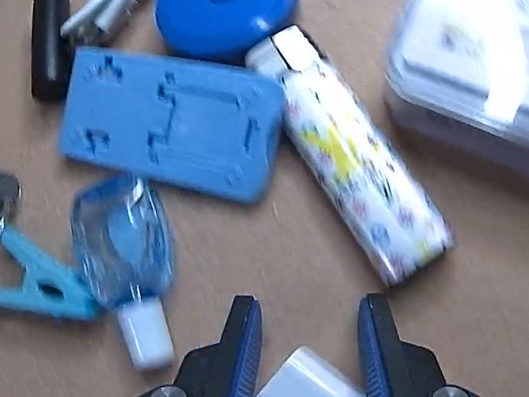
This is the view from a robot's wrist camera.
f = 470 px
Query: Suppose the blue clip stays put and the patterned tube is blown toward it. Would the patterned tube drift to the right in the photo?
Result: no
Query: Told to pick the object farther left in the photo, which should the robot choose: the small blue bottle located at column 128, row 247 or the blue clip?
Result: the blue clip
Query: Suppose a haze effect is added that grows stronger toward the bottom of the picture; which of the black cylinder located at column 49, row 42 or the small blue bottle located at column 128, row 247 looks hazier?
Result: the small blue bottle
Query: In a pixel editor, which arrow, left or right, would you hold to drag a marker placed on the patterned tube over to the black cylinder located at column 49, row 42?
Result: left
